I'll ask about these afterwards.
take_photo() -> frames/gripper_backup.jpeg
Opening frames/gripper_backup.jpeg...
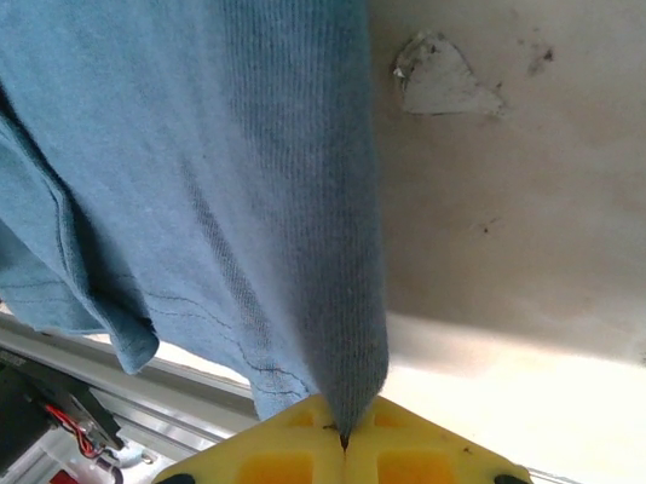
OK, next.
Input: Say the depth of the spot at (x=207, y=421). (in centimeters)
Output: The depth is 22.9 centimetres.
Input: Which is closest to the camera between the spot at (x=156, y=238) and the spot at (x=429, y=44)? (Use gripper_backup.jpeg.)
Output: The spot at (x=429, y=44) is closer to the camera.
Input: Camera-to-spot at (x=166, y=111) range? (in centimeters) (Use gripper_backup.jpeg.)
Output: I'd estimate 10.6 centimetres.
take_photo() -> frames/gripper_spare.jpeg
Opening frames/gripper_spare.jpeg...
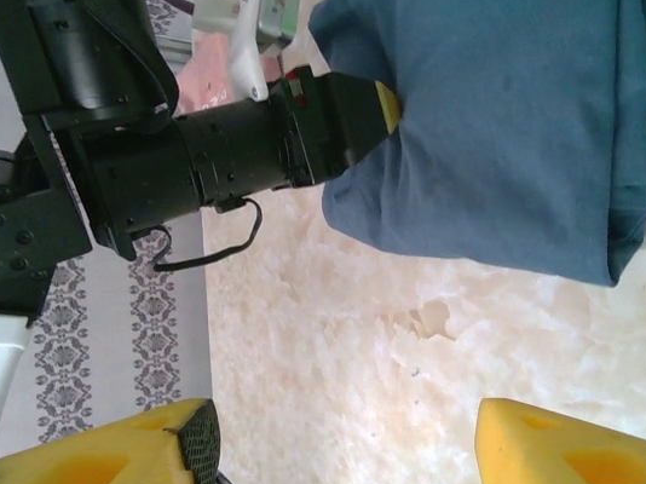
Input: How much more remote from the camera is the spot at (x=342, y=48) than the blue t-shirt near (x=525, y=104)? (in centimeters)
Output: 10.7 centimetres.
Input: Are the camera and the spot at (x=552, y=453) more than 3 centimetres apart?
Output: yes
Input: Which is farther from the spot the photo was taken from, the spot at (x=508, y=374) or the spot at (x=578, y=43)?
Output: The spot at (x=508, y=374) is more distant.
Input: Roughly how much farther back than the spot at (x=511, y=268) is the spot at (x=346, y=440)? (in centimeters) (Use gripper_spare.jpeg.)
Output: Around 18.2 centimetres, I think.
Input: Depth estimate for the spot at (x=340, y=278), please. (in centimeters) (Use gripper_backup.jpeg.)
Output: Approximately 8.0 centimetres.
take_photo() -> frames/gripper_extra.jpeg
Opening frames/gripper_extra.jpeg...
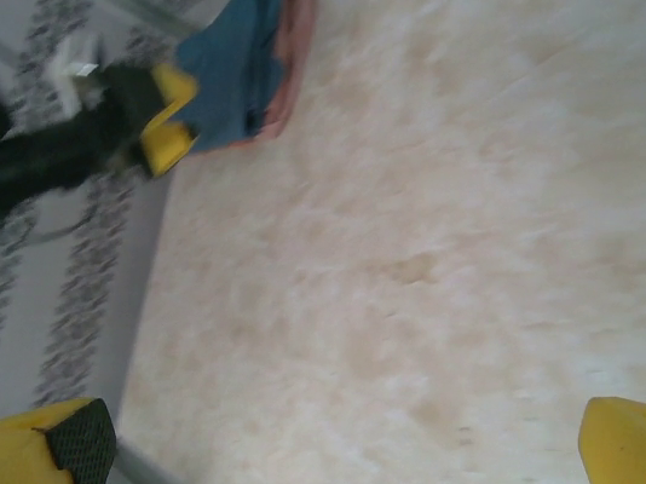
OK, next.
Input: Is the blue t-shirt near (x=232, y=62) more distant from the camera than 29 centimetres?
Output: yes
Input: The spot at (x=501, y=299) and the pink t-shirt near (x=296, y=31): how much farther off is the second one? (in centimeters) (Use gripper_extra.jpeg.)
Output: The pink t-shirt near (x=296, y=31) is 25.0 centimetres farther back.
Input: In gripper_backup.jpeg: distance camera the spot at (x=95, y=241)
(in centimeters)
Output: The spot at (x=95, y=241) sits about 15.9 centimetres away.
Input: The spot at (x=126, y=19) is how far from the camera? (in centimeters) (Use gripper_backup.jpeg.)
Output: It's roughly 9.5 centimetres from the lens.
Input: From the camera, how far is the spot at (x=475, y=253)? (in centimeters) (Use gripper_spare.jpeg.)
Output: About 25.7 centimetres.
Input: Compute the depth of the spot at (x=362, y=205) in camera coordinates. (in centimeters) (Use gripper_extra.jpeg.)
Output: I'd say 46.1 centimetres.
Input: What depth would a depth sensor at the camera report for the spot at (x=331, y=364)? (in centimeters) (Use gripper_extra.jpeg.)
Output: I'd say 44.4 centimetres.
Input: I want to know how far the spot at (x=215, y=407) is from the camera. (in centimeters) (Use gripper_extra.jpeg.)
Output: I'd estimate 55.9 centimetres.
